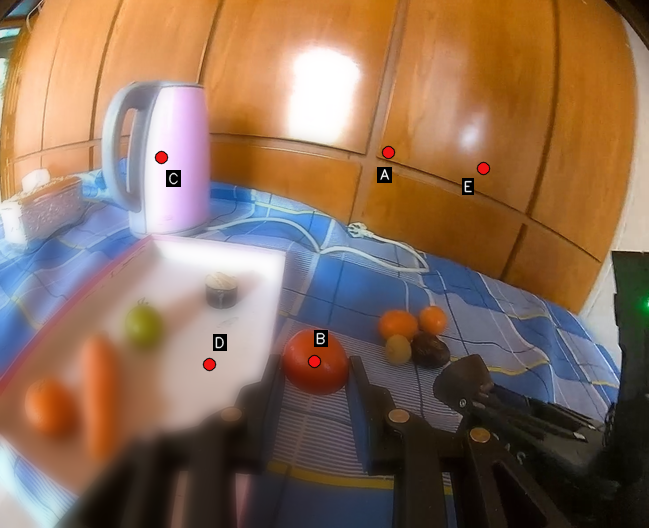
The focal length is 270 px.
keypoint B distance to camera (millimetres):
105
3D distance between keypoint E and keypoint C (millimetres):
589
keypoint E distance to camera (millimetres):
482
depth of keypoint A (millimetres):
500
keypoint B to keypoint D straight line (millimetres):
124
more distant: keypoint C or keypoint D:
keypoint C
